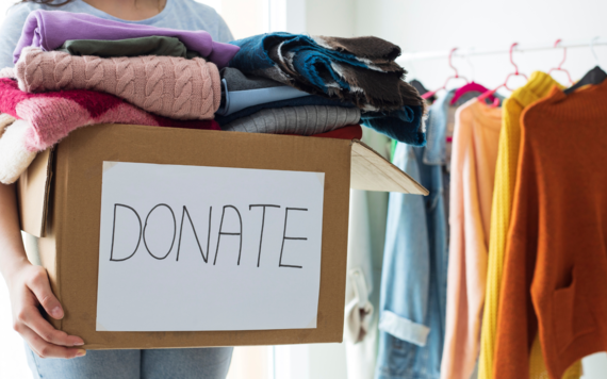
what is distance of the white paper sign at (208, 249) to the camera about 73.9cm
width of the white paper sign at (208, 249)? about 29.8cm
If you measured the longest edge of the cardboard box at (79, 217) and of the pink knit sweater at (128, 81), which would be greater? the cardboard box
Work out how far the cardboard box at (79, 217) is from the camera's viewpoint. about 70.3cm
